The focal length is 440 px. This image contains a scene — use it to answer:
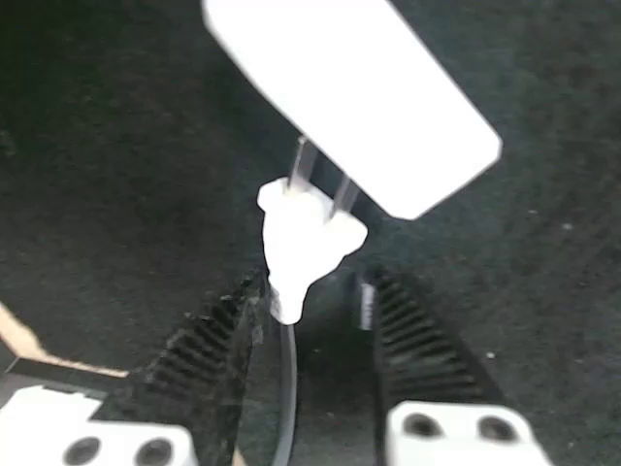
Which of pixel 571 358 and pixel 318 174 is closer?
pixel 318 174

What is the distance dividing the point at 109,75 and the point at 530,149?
0.297 ft

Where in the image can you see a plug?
(306, 234)

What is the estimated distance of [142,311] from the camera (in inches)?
4.97

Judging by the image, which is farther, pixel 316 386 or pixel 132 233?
pixel 316 386

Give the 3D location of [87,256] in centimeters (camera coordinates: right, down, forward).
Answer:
(-5.8, 0.8, 11.8)

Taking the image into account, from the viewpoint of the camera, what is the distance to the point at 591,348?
0.394 ft

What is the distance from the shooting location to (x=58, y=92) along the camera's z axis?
0.10 m

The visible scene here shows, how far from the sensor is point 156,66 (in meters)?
0.09

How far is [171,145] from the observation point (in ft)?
0.33

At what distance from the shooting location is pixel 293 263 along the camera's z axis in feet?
0.34

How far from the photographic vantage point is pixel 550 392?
0.13 m

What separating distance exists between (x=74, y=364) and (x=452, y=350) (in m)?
0.12

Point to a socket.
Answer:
(360, 88)

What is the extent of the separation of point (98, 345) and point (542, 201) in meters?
0.13

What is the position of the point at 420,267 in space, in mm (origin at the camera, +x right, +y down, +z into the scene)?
(29, 10, 112)

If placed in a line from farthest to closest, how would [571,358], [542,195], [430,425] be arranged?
[571,358] > [542,195] > [430,425]

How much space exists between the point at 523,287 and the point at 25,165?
12.6cm

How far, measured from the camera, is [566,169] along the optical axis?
96 mm
